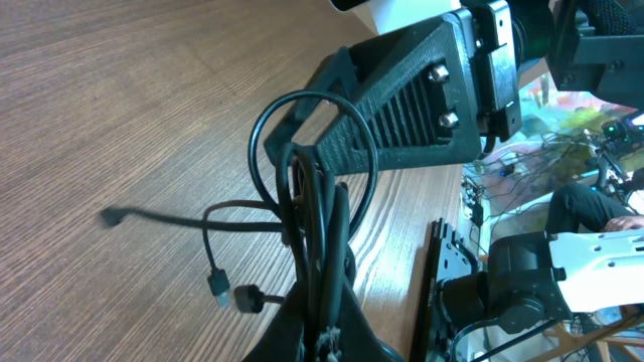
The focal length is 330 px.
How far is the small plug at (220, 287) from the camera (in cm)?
29.3
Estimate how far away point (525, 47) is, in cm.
19.4
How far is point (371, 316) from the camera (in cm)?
37.7
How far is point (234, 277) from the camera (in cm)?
30.5
